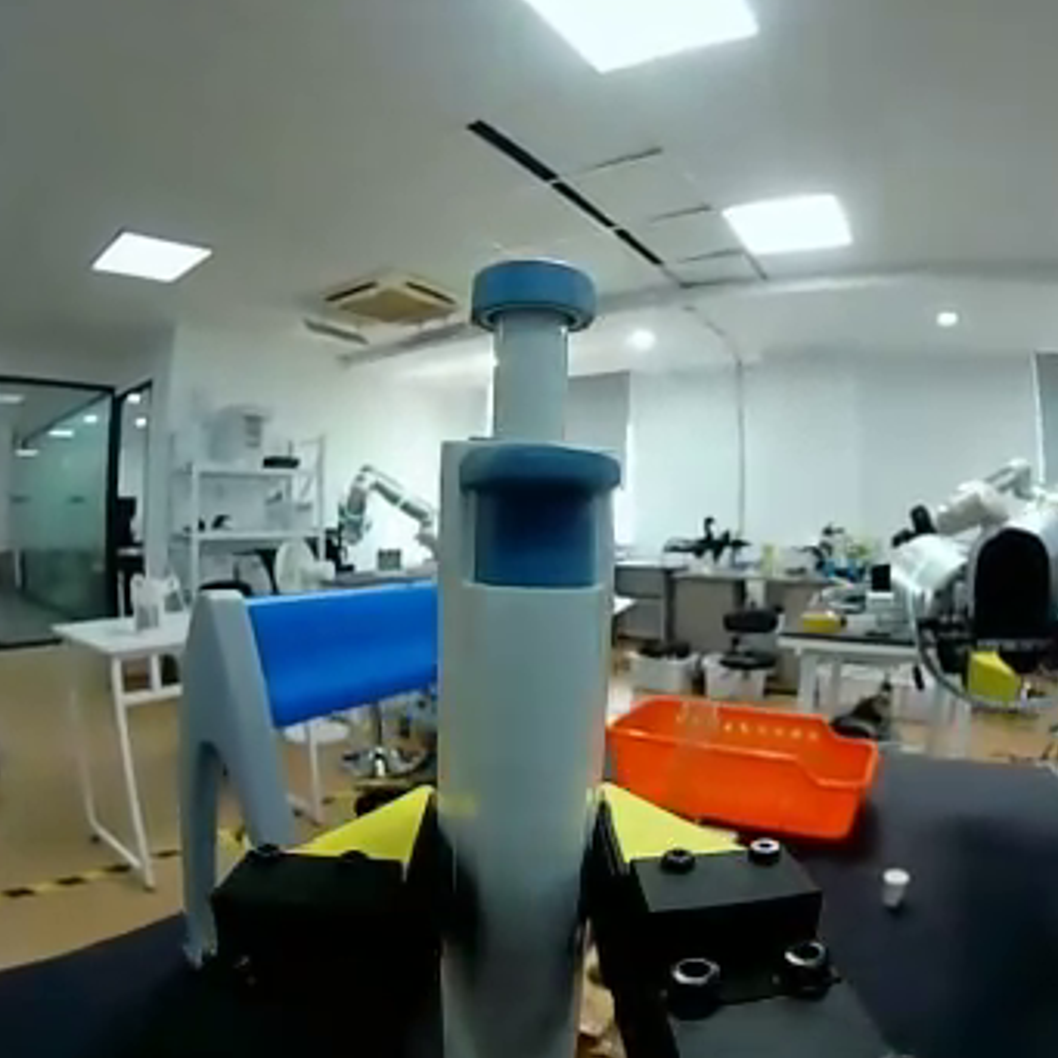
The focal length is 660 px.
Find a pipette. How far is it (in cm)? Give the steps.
Pixel: (522, 767)
Opposite edges: (439, 753), (602, 767)
Span in pixels = sqrt((602 - 439)**2 + (767 - 753)**2) = 164 px
Physical span ~ 2.0 cm
Distance = focal length * physical span / span in pixels = 660 * 2.0 / 164 = 8.0 cm
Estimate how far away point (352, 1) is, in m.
1.440
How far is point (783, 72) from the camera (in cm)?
169.8
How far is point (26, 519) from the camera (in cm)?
449.1
